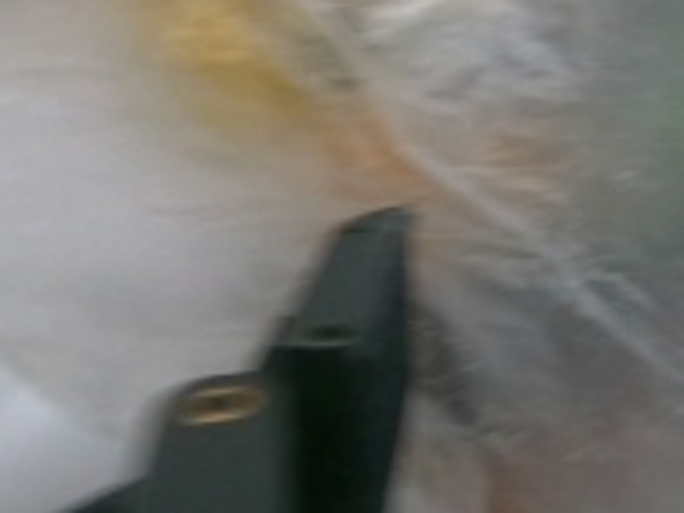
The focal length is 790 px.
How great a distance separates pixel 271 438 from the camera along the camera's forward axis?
6.6cm

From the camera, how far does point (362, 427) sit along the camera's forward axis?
0.078 m

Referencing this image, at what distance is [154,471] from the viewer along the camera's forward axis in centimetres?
6.4

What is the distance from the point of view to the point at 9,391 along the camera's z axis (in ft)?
0.950
